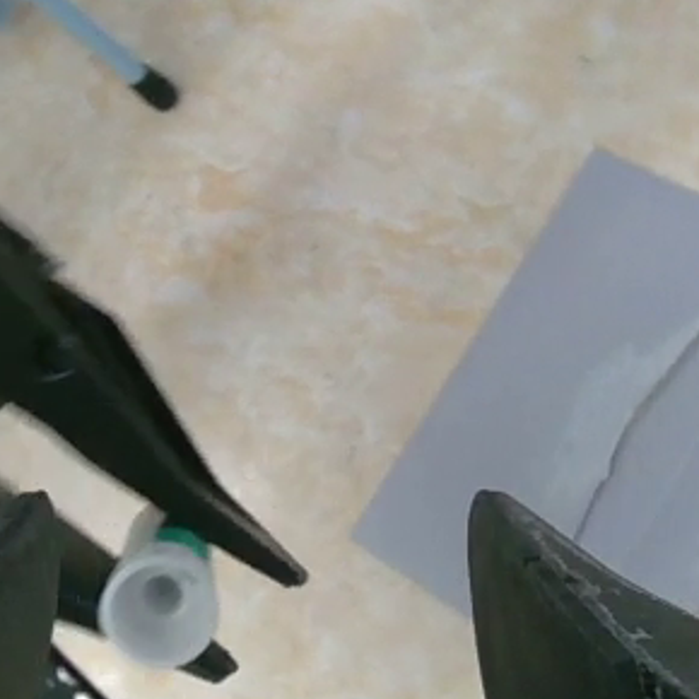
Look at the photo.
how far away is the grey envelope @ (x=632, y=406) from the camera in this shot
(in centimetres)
46.4 cm.

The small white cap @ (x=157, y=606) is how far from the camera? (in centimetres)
17.7 cm.

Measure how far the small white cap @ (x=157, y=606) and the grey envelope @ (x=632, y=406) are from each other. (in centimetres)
33.7 cm.

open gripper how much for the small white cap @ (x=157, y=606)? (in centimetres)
2.0 cm.

